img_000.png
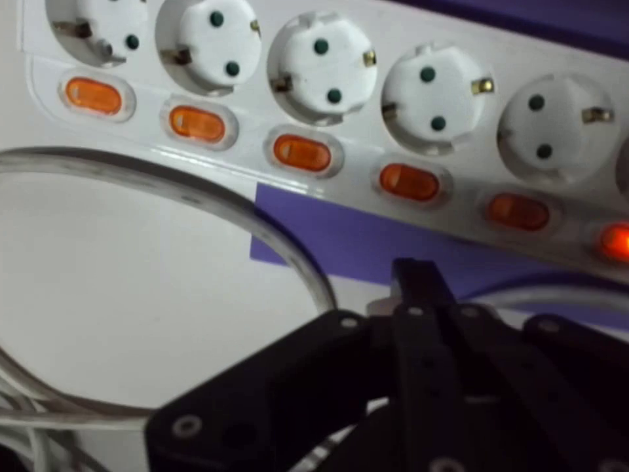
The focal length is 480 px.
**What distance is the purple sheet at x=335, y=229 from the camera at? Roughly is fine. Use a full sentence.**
The camera is separated from the purple sheet at x=335, y=229 by 23 centimeters.

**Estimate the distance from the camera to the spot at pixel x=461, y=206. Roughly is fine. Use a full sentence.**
Relative to the camera, the spot at pixel x=461, y=206 sits at a depth of 18 centimeters.

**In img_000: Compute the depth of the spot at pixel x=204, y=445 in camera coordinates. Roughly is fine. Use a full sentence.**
The camera is separated from the spot at pixel x=204, y=445 by 8 centimeters.

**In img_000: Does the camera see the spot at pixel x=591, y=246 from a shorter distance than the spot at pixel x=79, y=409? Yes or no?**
yes

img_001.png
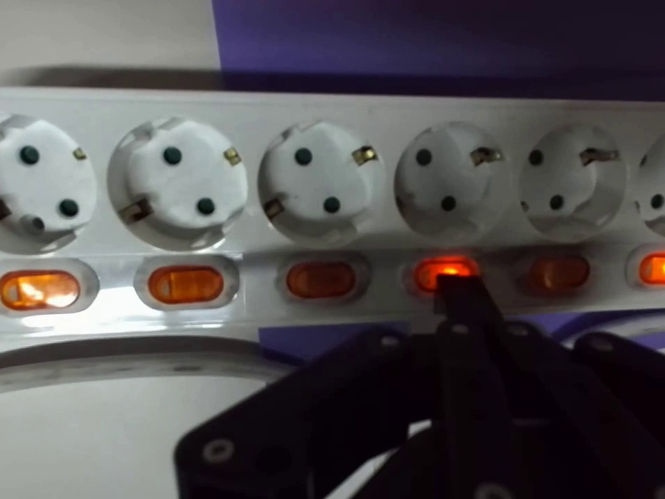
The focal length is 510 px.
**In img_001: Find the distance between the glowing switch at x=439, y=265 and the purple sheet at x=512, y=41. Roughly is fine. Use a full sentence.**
The vector from the glowing switch at x=439, y=265 to the purple sheet at x=512, y=41 has a length of 10 centimeters.

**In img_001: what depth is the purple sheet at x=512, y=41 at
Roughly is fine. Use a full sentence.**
Looking through the camera, the purple sheet at x=512, y=41 is about 19 centimeters away.

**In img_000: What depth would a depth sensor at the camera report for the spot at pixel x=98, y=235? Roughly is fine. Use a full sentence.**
The estimated depth of the spot at pixel x=98, y=235 from the camera is 25 centimeters.

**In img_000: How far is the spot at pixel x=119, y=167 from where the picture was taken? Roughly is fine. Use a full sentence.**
The z-distance from the camera to the spot at pixel x=119, y=167 is 23 centimeters.

